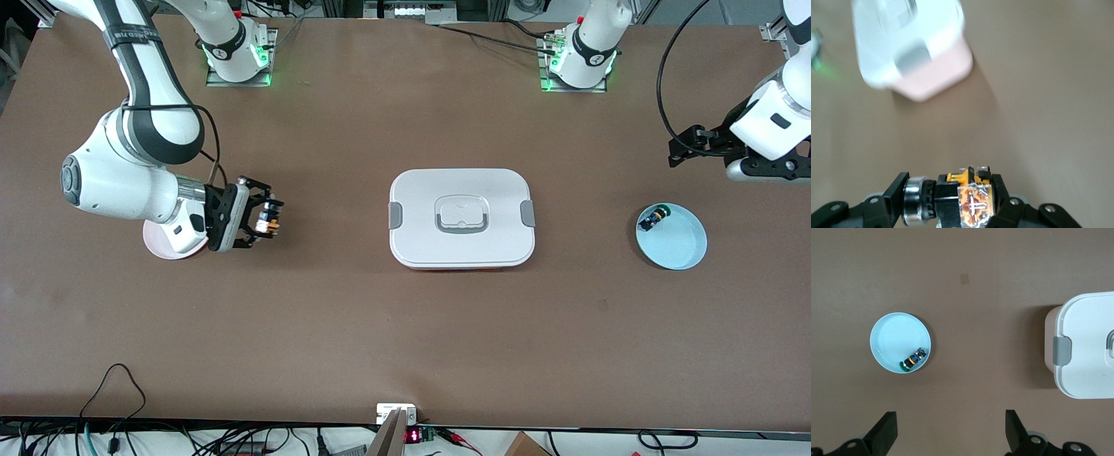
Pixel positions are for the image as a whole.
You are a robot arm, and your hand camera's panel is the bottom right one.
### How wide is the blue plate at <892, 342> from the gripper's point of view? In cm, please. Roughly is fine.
19 cm

